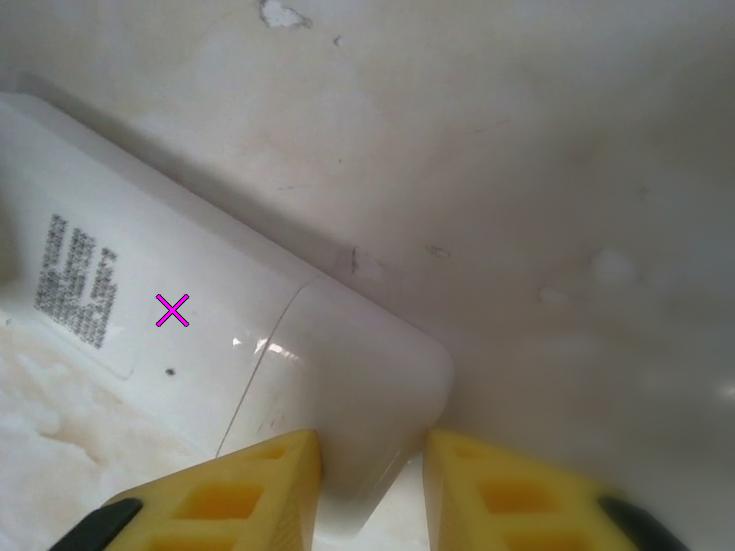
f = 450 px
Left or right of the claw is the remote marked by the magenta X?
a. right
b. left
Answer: b
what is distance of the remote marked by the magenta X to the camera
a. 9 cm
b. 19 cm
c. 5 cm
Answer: a
